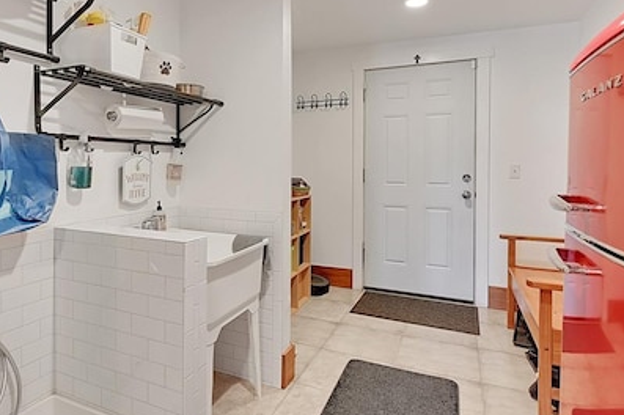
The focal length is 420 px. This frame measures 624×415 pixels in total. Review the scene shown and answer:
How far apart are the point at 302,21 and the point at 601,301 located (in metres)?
2.65

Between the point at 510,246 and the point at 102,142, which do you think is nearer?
the point at 102,142

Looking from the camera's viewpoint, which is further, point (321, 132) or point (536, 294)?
point (321, 132)

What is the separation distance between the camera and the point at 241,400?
2122mm

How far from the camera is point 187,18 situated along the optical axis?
2184 millimetres

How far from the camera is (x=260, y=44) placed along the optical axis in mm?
2060

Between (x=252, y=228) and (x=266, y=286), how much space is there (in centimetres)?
30

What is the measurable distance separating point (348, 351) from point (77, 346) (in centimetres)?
163

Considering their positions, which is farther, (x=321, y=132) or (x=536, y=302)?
(x=321, y=132)

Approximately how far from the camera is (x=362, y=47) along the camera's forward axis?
3727 millimetres

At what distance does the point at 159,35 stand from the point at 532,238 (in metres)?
2.73

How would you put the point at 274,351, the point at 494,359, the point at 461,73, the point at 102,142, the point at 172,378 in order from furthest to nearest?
the point at 461,73 → the point at 494,359 → the point at 274,351 → the point at 102,142 → the point at 172,378

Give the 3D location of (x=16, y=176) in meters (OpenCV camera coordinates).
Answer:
(-0.95, -0.10, 1.24)

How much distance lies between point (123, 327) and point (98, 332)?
138 millimetres

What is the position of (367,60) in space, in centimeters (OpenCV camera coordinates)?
(48, -133, 372)

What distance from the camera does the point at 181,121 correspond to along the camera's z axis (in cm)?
222

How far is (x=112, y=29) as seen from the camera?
1.44 m

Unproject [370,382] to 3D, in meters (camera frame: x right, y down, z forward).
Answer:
(0.29, 0.91, 2.36)

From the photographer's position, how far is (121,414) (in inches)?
59.5

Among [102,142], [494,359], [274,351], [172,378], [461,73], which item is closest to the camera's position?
[172,378]

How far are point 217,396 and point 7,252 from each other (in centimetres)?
124

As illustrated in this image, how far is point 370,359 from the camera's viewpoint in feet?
8.63

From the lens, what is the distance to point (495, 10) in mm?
2946
